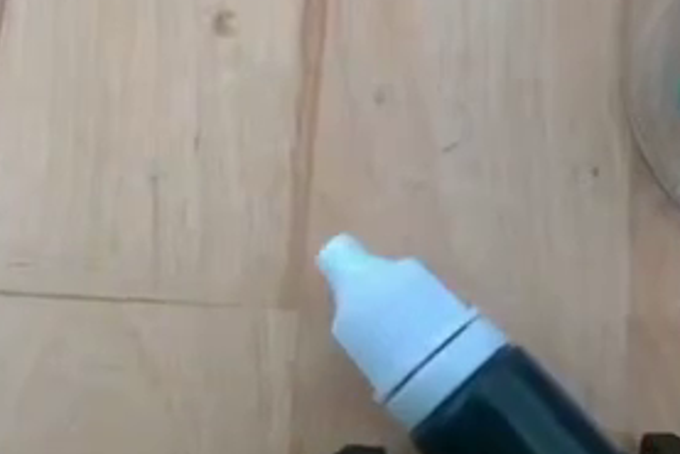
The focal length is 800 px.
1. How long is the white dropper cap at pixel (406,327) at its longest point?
26 mm
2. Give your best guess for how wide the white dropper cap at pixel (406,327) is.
15 mm
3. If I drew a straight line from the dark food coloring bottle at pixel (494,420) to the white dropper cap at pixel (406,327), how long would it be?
16 mm
